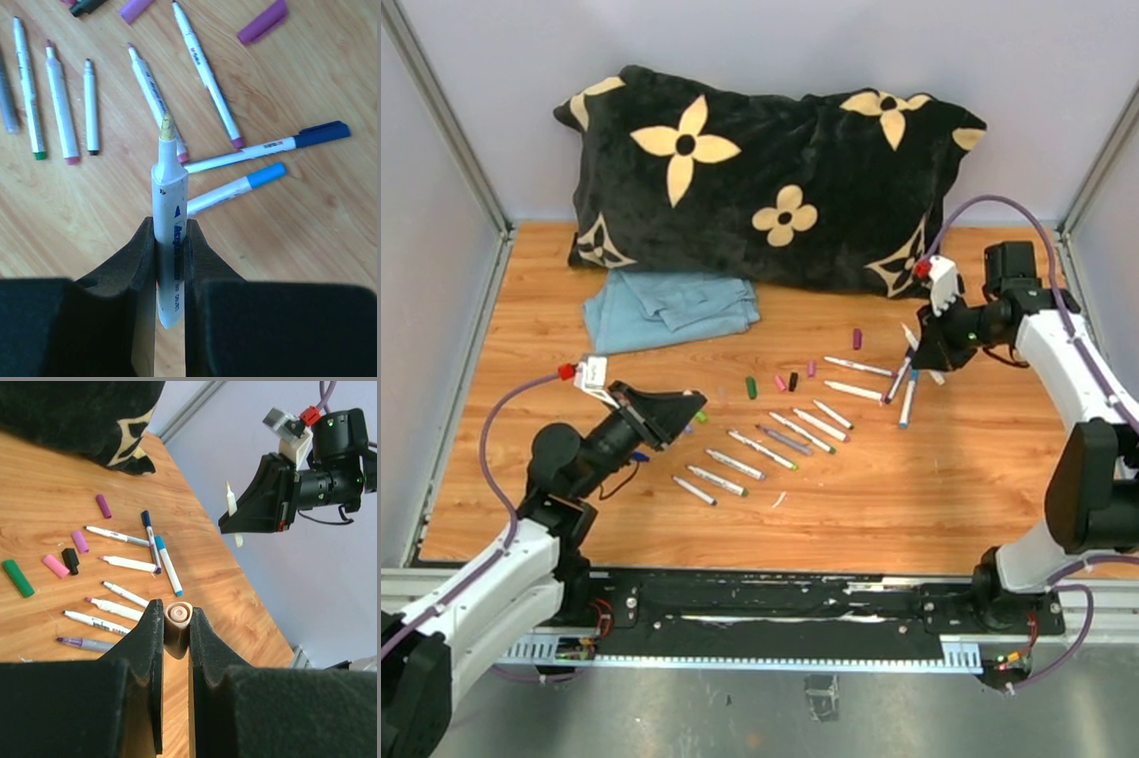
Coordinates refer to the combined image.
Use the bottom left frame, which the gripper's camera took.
what is distance of the black plastic cap at (70, 560) to the camera

36.2 cm.

Length of the straight line joining the black plastic cap at (70, 560) and the point at (349, 624)?

70.0 cm.

Give me the range from the camera to the point at (349, 624).

77.5 cm.

distance camera the point at (259, 552)

85.8 cm.

Camera distance of the point at (196, 517)?

77.9 cm.

